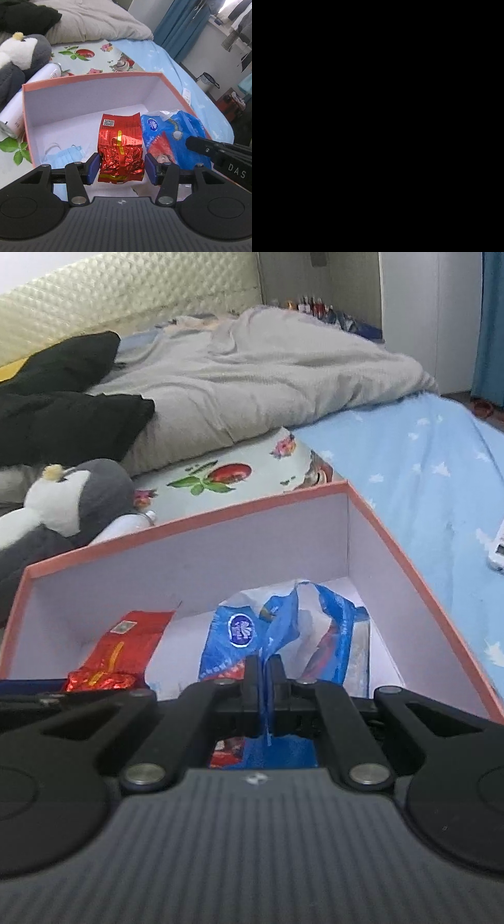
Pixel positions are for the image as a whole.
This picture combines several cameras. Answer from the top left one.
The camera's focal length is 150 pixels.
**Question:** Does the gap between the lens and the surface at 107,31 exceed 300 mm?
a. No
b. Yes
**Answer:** b

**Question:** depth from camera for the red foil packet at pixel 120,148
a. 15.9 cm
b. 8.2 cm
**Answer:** a

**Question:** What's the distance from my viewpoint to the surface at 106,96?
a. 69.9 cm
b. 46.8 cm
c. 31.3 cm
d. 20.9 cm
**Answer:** c

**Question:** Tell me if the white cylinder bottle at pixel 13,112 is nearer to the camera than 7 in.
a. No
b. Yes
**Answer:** a

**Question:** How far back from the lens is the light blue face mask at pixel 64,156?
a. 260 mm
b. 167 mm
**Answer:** a

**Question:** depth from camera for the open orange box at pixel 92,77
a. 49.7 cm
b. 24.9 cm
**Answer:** b

